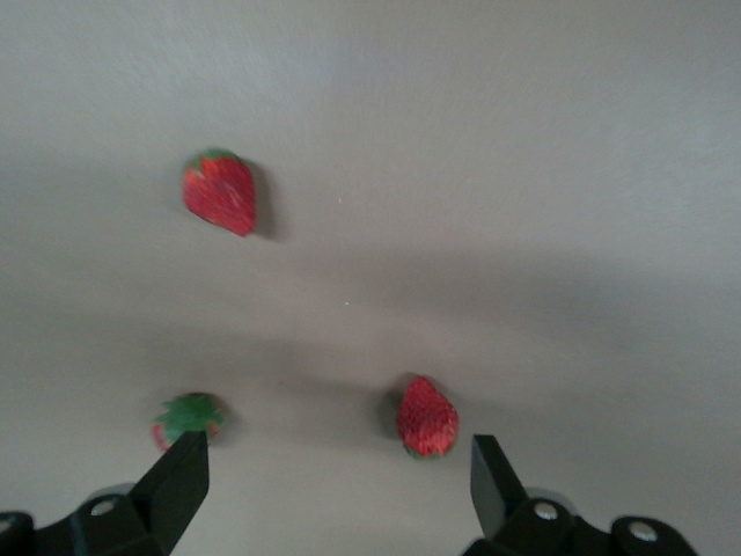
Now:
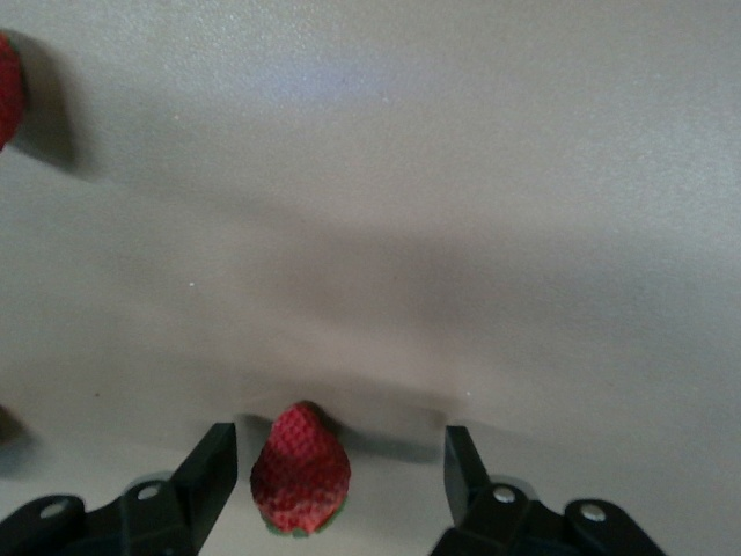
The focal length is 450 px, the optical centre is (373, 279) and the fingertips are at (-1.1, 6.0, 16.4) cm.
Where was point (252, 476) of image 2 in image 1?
[399, 424]
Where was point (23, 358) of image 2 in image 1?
[235, 362]
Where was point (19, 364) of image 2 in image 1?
[232, 366]
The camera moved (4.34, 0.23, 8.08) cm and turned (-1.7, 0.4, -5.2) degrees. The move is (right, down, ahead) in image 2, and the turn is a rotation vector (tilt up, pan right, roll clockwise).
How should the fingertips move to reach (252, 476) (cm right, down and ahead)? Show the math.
Same point in image 1: (399, 424)
Lens distortion: small
Without the rotation = (399, 424) rotated by (1.7, -0.4, 5.2) degrees = (383, 411)
Parallax in x = 383 - 252 = 131 px
Pixels from centre = 383 - 373 = 10 px
Depth = (focal length * move right - pixels from centre * move ahead) / parallax = (450 * 4.34 - 10 * 8.08) / 131 = (1953 - 80.8) / 131 = 1872.2 / 131 = 14.3 cm
Right of the camera = (x - centre x) * depth / focal length = (252 - 373) * 14.3 / 450 = -3.8 cm
Down from the camera = (y - centre y) * depth / focal length = (476 - 279) * 14.3 / 450 = 6.3 cm
Offset = (right, down, depth) - fingertips = (-3.8, 6.3, 14.3) - (-1.1, 6.0, 16.4) = (-2.7, 0.3, -2.1) cm
Would closing now pinch that exact spot? maybe
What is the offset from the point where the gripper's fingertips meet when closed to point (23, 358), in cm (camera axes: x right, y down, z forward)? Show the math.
Same point in image 1: (235, 362)
Lens distortion: small
Without the rotation = (235, 362) rotated by (1.7, -0.4, 5.2) degrees = (226, 336)
Parallax in x = 226 - 23 = 203 px
Pixels from centre = 226 - 373 = -147 px
Depth = (focal length * move right - pixels from centre * move ahead) / parallax = (450 * 4.34 - (-147) * 8.08) / 203 = (1953 - (-1187.76)) / 203 = 3140.76 / 203 = 15.5 cm
Right of the camera = (x - centre x) * depth / focal length = (23 - 373) * 15.5 / 450 = -12.1 cm
Down from the camera = (y - centre y) * depth / focal length = (358 - 279) * 15.5 / 450 = 2.7 cm
Offset = (right, down, depth) - fingertips = (-12.1, 2.7, 15.5) - (-1.1, 6.0, 16.4) = (-11.0, -3.3, -0.9) cm
Would closing now pinch that exact spot? no
